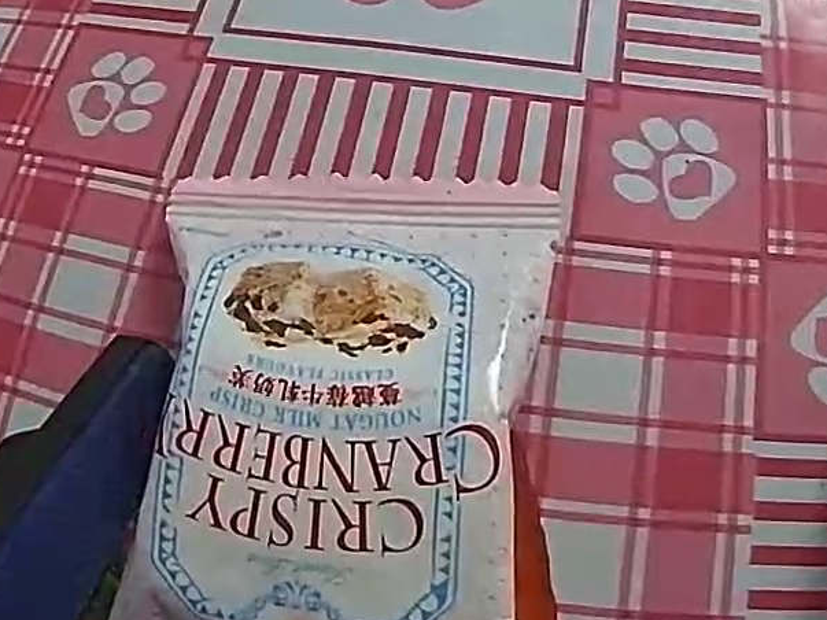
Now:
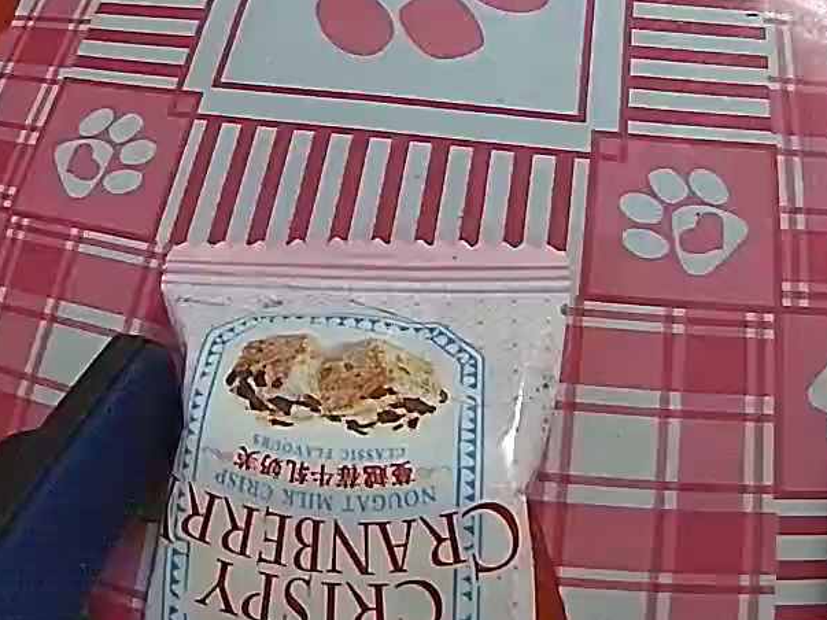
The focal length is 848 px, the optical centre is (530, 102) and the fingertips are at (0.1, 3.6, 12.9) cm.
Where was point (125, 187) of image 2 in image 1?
[135, 126]
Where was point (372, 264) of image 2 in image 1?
[369, 198]
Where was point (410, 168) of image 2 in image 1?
[411, 111]
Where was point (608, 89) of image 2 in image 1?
[604, 42]
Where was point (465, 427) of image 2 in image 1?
[452, 352]
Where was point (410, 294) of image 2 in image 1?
[405, 227]
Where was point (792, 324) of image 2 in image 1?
[776, 271]
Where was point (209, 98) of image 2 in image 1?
[218, 42]
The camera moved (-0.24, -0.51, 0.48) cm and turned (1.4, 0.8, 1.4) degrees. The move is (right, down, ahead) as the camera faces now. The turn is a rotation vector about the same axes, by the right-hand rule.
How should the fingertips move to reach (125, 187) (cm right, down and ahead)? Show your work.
Same point in image 1: (135, 126)
Lens distortion: too large to triangulate
Estimated depth: about 13.0 cm
Right of the camera: about -6.8 cm
Down from the camera: about 1.4 cm
Offset = (right, down, depth) - fingertips = (-6.8, 1.4, 13.0) - (0.1, 3.6, 12.9) = (-6.9, -2.2, 0.1) cm
Would closing now pinch that exact spot? no
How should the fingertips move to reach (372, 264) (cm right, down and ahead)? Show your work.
Same point in image 1: (369, 198)
Lens distortion: small
Without the rotation = (369, 198) rotated by (-1.4, -0.8, -1.4) degrees = (359, 223)
Shift in y = 223 - 264 = -41 px
Pixels from centre = 223 - 102 = 121 px
Depth = (focal length * move down - pixels from centre * move ahead) / shift = (848 * (-0.51) - 121 * 0.48) / (-41) = (-432.48 - 58.08) / (-41) = -490.56 / (-41) = 12.0 cm
Right of the camera = (x - centre x) * depth / focal length = (372 - 530) * 12.0 / 848 = -2.2 cm
Down from the camera = (y - centre y) * depth / focal length = (264 - 102) * 12.0 / 848 = 2.3 cm
Offset = (right, down, depth) - fingertips = (-2.2, 2.3, 12.0) - (0.1, 3.6, 12.9) = (-2.3, -1.3, -0.9) cm
Would closing now pinch that exact spot? maybe
